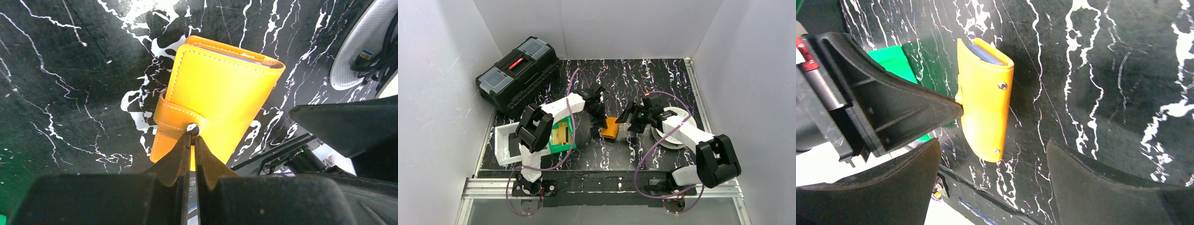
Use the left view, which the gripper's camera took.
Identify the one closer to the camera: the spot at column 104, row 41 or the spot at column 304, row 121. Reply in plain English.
The spot at column 104, row 41, by the look of it.
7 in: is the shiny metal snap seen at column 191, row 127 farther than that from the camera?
No
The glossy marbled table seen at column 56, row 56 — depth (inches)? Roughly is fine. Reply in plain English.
Somewhere near 5 in.
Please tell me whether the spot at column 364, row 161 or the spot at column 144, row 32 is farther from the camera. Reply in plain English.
My answer is the spot at column 364, row 161.
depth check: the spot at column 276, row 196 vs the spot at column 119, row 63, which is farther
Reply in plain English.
That would be the spot at column 119, row 63.
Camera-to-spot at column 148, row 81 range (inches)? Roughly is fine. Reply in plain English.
6 in, roughly.
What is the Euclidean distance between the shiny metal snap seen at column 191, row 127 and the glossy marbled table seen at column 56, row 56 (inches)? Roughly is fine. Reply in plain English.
I'd say 4 in.
